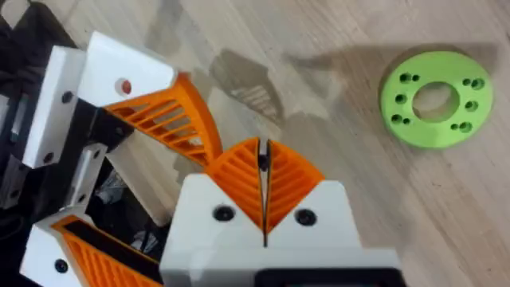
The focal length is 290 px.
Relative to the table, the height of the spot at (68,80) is 7.2 inches.
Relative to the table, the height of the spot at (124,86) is 6.7 inches.
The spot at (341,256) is 9.6 inches above the table.
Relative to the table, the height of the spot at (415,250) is 0.0 inches.
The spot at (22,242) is 7.5 inches above the table.
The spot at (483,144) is 0.0 inches above the table.
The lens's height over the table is 12.3 inches.
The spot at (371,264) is 9.7 inches above the table.
